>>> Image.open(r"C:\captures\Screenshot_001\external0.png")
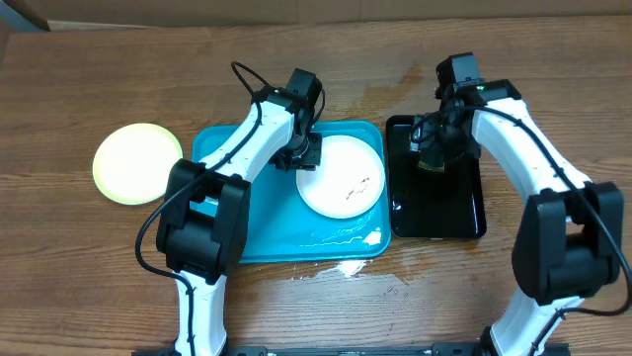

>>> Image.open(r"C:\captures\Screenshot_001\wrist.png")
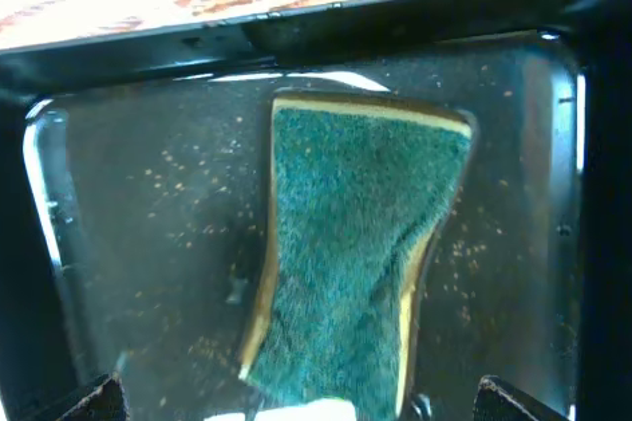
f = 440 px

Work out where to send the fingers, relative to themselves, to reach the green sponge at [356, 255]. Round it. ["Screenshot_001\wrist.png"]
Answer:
Right 0.02 m / up 0.02 m / forward 0.04 m.
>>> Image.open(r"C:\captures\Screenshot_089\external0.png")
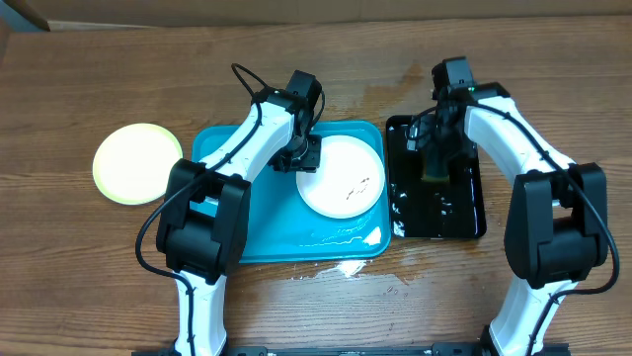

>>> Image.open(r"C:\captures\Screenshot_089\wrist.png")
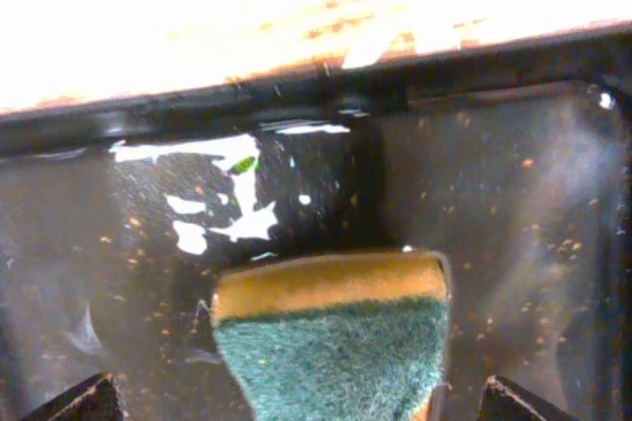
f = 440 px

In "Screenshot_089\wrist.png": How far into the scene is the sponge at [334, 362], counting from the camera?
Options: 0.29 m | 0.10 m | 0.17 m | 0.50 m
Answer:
0.10 m
